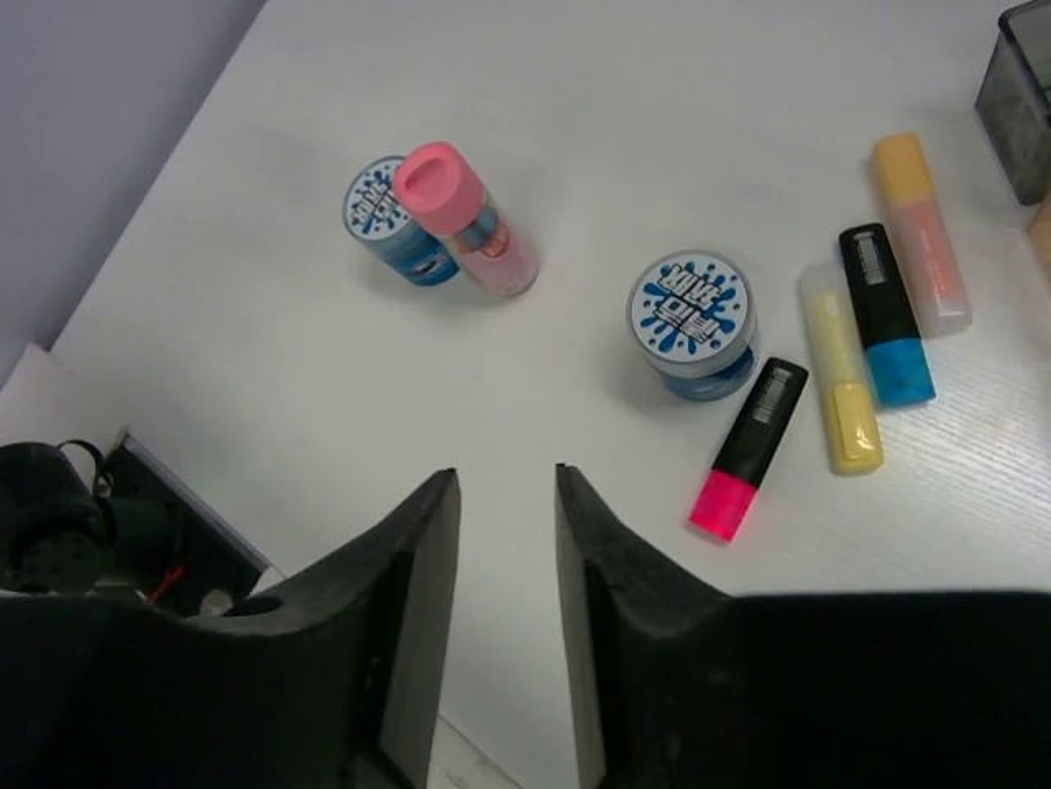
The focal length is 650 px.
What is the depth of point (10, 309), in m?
0.597
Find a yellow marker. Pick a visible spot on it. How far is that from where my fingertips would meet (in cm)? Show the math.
Where the fingertips would meet: at (505, 483), depth: about 14.9 cm
Yellow marker: at (856, 444), depth: about 33.1 cm
Ahead = object depth - fingertip depth = 33.1 - 14.9 = 18.2 cm
Right of the fingertips: about 17.3 cm
Down from the fingertips: about 0.4 cm
Distance = sqrt(ahead^2 + right^2 + down^2) = sqrt(18.2^2 + 17.3^2 + 0.4^2) = 25.1 cm
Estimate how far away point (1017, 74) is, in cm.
30.6
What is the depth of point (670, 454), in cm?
38.1
